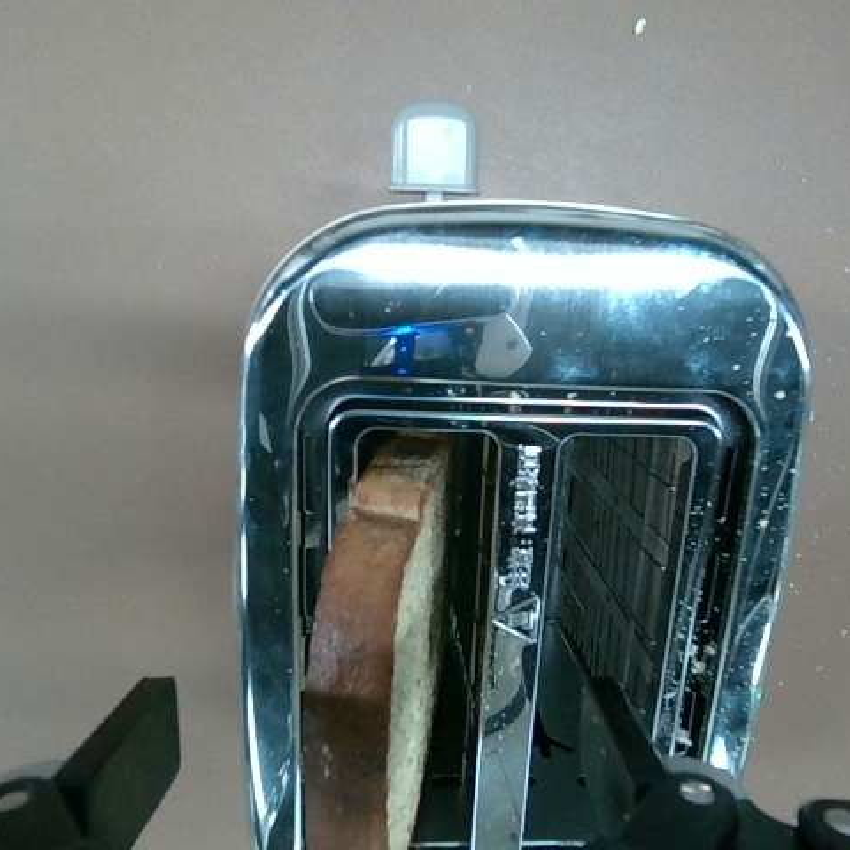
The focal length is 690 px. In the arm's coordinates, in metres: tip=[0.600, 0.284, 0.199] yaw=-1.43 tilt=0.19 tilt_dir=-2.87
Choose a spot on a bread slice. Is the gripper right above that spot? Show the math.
Bread slice: pixel (378, 618)
Where the gripper would land: (382, 692)
Offset right in the image ≈ 0.001 m
Offset up in the image ≈ 0.029 m
Image right, in the arm's axes = (cos(yaw), sin(yaw)) = (cos(-1.43), sin(-1.43)) = (0.140, -0.990)
Image up, in the arm's axes = (-sin(yaw), cos(yaw)) = (0.990, 0.140)
Move = offset right * image right + offset up * image up = 0.001 * (0.140, -0.990) + 0.029 * (0.990, 0.140) = (0.029, 0.003) m
Target = tip + move = (0.600, 0.284) + (0.029, 0.003) = (0.629, 0.287) m
Distance to move = sqrt(0.029^2 + 0.003^2) = 0.029 m
Lined up (within 0.02 m)? 0.029 >= 0.02, so no
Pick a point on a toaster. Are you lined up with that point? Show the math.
Toaster: pixel (606, 358)
Where the gripper would land: (382, 692)
Offset right in the image ≈ 0.058 m
Offset up in the image ≈ 0.075 m
Image right, in the arm's axes = (cos(yaw), sin(yaw)) = (cos(-1.43), sin(-1.43)) = (0.140, -0.990)
Image up, in the arm's axes = (-sin(yaw), cos(yaw)) = (0.990, 0.140)
Move = offset right * image right + offset up * image up = 0.058 * (0.140, -0.990) + 0.075 * (0.990, 0.140) = (0.082, -0.047) m
Target = tip + move = (0.600, 0.284) + (0.082, -0.047) = (0.682, 0.237) m
Distance to move = sqrt(0.082^2 + (-0.047)^2) = 0.095 m
Lined up (within 0.02 m)? 0.095 >= 0.02, so no
